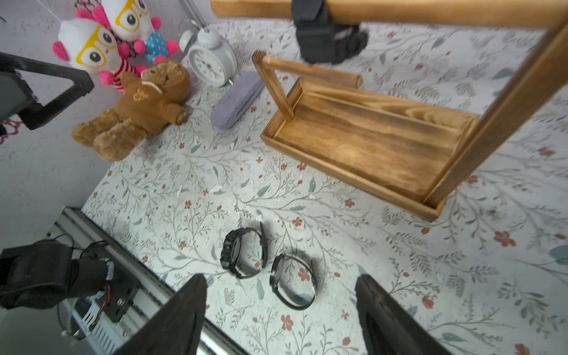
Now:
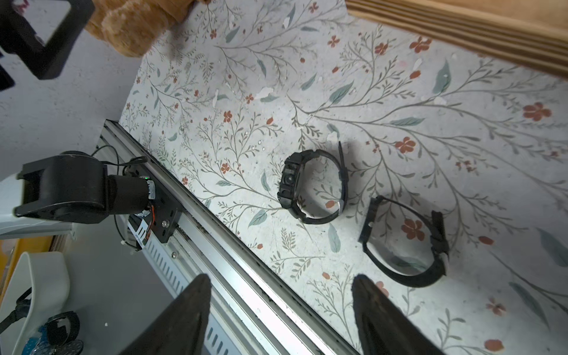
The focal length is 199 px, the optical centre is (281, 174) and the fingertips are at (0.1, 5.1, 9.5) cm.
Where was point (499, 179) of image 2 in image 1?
[339, 239]
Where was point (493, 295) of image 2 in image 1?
[343, 308]
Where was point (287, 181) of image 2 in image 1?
[226, 249]
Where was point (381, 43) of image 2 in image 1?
[283, 163]
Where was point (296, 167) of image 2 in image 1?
[232, 240]
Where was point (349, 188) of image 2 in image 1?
[269, 251]
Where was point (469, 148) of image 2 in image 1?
[325, 222]
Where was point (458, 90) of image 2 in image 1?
[319, 191]
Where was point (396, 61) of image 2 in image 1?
[291, 174]
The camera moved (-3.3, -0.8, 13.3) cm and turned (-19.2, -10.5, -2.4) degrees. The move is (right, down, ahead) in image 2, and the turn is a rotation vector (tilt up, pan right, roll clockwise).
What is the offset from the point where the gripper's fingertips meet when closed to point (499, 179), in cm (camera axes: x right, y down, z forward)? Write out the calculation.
In image 1: (339, 239)
Lens distortion: small
With the camera's turn undone = (339, 239) rotated by (19.2, 10.5, 2.4) degrees = (376, 175)
Parallax in x = 376 - 499 = -123 px
Pixels from centre = 376 - 281 = 95 px
Depth = (focal length * move right - pixels from centre * move ahead) / parallax = (199 * (-3.3) - 95 * 13.3) / (-123) = (-656.7 - 1263.5) / (-123) = -1920.2 / (-123) = 15.6 cm
Right of the camera = (x - centre x) * depth / focal length = (499 - 281) * 15.6 / 199 = 17.1 cm
Down from the camera = (y - centre y) * depth / focal length = (179 - 174) * 15.6 / 199 = 0.4 cm
From the fingertips = (right, down, depth) - fingertips = (17.1, 0.4, 15.6) - (0.1, 5.1, 9.5) = (17.0, -4.7, 6.1) cm
Between the fingers? no
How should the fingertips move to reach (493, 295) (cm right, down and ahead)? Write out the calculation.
In image 1: (343, 308)
Lens distortion: small
With the camera's turn undone = (343, 308) rotated by (19.2, 10.5, 2.4) degrees = (369, 235)
Parallax in x = 369 - 493 = -124 px
Pixels from centre = 369 - 281 = 88 px
Depth = (focal length * move right - pixels from centre * move ahead) / parallax = (199 * (-3.3) - 88 * 13.3) / (-124) = (-656.7 - 1170.4) / (-124) = -1827.1 / (-124) = 14.7 cm
Right of the camera ~ 15.7 cm
Down from the camera ~ 8.4 cm
From the fingertips = (right, down, depth) - fingertips = (15.7, 8.4, 14.7) - (0.1, 5.1, 9.5) = (15.6, 3.3, 5.2) cm
Between the fingers? no
